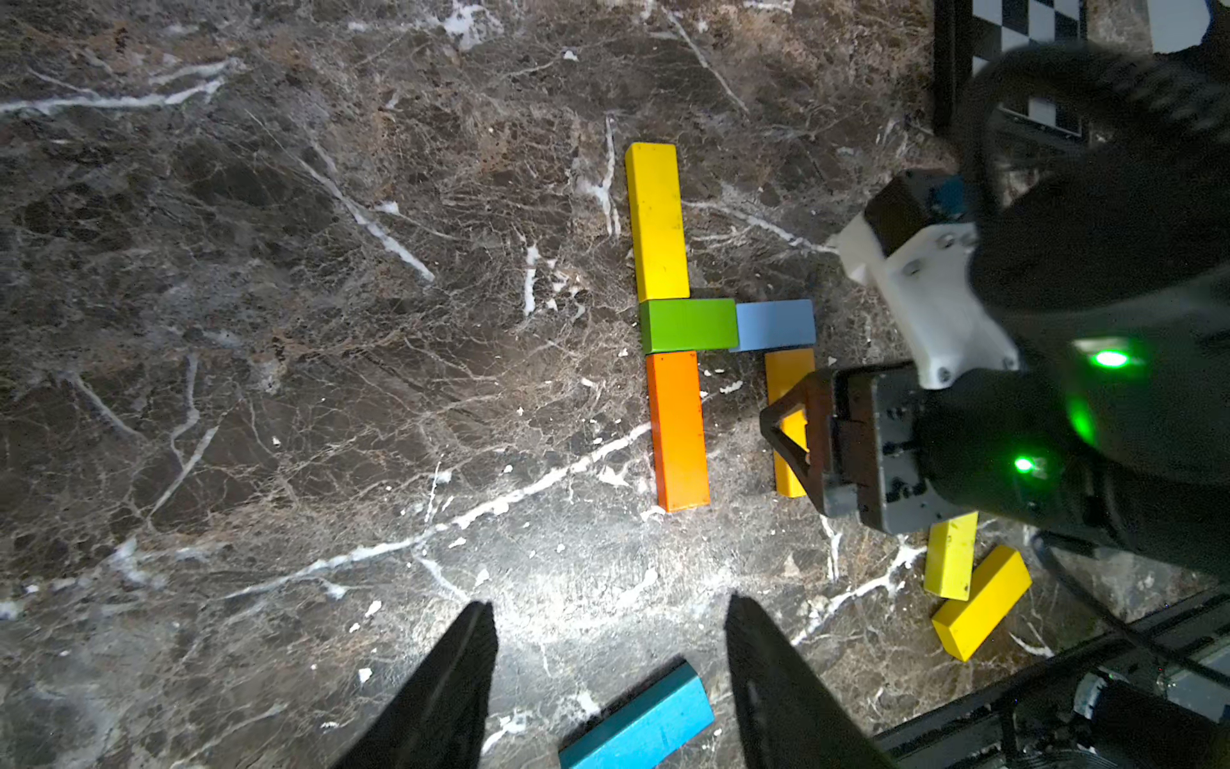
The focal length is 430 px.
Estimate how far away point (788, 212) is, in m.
0.31
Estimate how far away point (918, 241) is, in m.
0.19
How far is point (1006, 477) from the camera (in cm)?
15.5
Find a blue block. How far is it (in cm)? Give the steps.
Position in the image: (775, 324)
Edges: (771, 301), (774, 348)
Apparent size = √((774 - 771)² + (348 - 301)²) = 47 px
Real size ≈ 2.9 cm
Distance from the camera = focal length × real size / apparent size = 430 × 2.9 / 47 = 26.5 cm
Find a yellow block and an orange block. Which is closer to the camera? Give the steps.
Yellow block: pixel (963, 620), depth ≈ 32.0 cm
Orange block: pixel (681, 463), depth ≈ 26.1 cm
Depths: 26.1 < 32.0
Closer: orange block
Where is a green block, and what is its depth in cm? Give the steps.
Position in the image: (681, 324)
Edges: (687, 299), (690, 350)
Apparent size = √((690 - 687)² + (350 - 299)²) = 51 px
Real size ≈ 3.0 cm
Distance from the camera = focal length × real size / apparent size = 430 × 3.0 / 51 = 25.3 cm
